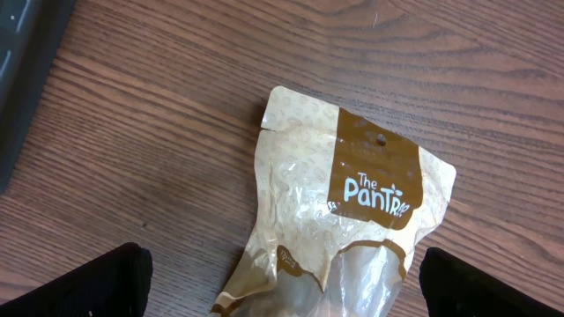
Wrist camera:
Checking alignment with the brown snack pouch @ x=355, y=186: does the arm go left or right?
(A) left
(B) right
B
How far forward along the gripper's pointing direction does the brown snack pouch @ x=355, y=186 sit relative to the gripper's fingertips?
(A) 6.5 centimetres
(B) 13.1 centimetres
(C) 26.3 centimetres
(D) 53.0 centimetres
A
